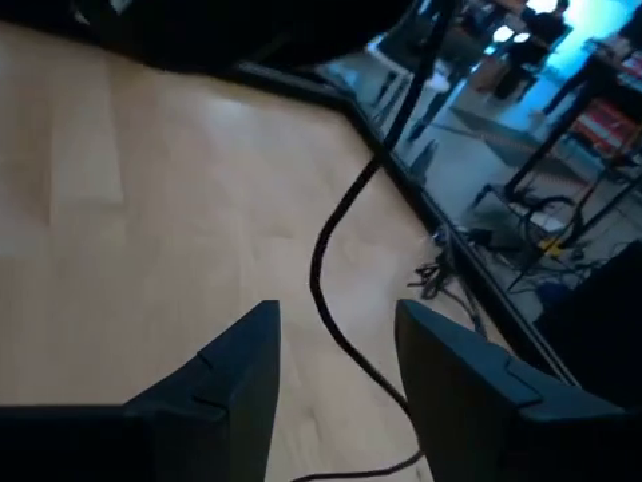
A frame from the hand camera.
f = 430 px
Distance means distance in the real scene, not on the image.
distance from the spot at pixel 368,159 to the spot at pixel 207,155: 21.3 cm
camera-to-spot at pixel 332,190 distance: 42.4 cm
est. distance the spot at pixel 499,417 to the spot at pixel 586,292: 199.1 cm
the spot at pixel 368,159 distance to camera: 51.5 cm
